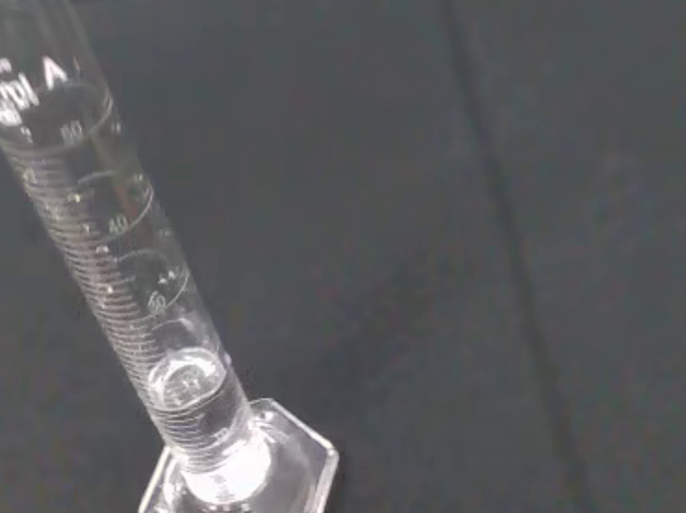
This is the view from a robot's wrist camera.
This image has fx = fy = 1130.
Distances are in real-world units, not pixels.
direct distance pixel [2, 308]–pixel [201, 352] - 16.1 cm
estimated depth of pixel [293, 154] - 45.8 cm
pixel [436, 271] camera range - 39.8 cm
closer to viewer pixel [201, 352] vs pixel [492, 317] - Pixel [201, 352]
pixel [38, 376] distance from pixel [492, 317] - 16.1 cm
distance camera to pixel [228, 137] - 47.4 cm
